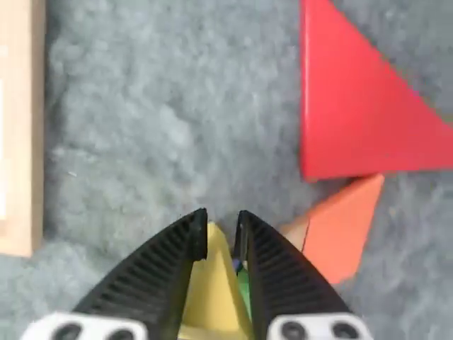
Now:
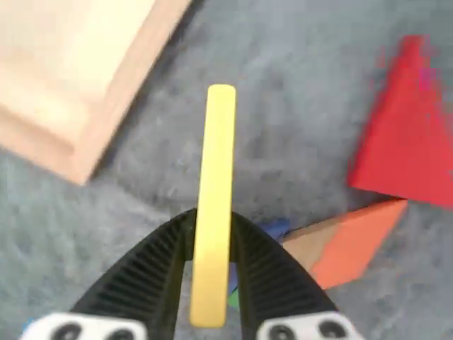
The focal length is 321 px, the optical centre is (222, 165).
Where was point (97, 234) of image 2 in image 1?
[67, 290]
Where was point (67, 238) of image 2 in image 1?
[43, 299]
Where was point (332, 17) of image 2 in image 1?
out of view
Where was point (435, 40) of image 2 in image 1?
out of view
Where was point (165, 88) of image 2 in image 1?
[66, 136]
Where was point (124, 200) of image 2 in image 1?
[76, 254]
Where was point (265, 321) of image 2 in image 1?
on the gripper
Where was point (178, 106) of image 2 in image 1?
[87, 150]
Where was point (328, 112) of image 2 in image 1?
[250, 105]
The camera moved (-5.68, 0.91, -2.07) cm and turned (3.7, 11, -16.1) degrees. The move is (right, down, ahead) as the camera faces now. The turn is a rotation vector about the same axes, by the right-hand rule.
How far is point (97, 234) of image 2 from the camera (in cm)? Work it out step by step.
Same point in image 1: (67, 290)
Lens distortion: small
With the camera's turn undone = (67, 290) rotated by (-3.7, -11, 16.1) degrees = (-61, 268)
Disparity in x = -61 − 97 = -158 px
Pixels from centre = -61 − 222 = -283 px
Depth = (focal length × move right − pixels from centre × move ahead) / disparity = (321 × (-5.68) − (-283) × (-2.07)) / (-158) = (-1823.28 − 585.81) / (-158) = -2409.09 / (-158) = 15.2 cm
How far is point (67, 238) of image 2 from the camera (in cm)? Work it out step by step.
Same point in image 1: (43, 299)
Lens distortion: small
With the camera's turn undone = (43, 299) rotated by (-3.7, -11, 16.1) degrees = (-96, 272)
Disparity in x = -96 − 67 = -163 px
Pixels from centre = -96 − 222 = -318 px
Depth = (focal length × move right − pixels from centre × move ahead) / disparity = (321 × (-5.68) − (-318) × (-2.07)) / (-163) = (-1823.28 − 658.26) / (-163) = -2481.54 / (-163) = 15.2 cm
